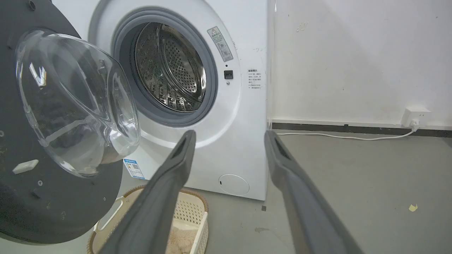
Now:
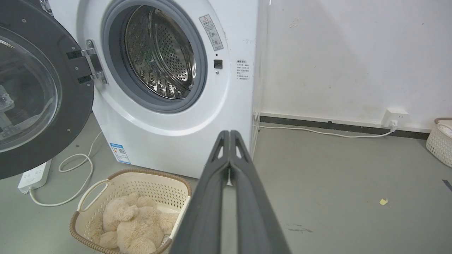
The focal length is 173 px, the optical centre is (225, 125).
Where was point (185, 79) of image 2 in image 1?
[194, 90]
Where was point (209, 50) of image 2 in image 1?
[219, 62]
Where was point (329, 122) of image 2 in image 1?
[346, 125]
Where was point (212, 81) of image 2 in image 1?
[223, 92]
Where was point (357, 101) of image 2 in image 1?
[373, 101]
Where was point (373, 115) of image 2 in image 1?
[391, 115]
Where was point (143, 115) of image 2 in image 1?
[156, 130]
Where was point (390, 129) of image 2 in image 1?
[411, 128]
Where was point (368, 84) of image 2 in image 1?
[383, 83]
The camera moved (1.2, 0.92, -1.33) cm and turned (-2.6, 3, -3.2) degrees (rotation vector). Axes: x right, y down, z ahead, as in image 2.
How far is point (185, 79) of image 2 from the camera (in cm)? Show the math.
In image 1: (194, 90)
Lens distortion: small
With the camera's turn undone = (194, 90) rotated by (2.6, -3, 3.2) degrees = (186, 79)
Disparity in x = 186 - 185 = 1 px, too small to triangulate
Estimated depth ≈ 85.5 cm
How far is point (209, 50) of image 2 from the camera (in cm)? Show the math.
In image 1: (219, 62)
Lens distortion: small
With the camera's turn undone = (219, 62) rotated by (2.6, -3, 3.2) degrees = (214, 52)
Disparity in x = 214 - 209 = 5 px, too small to triangulate
Estimated depth ≈ 43.4 cm
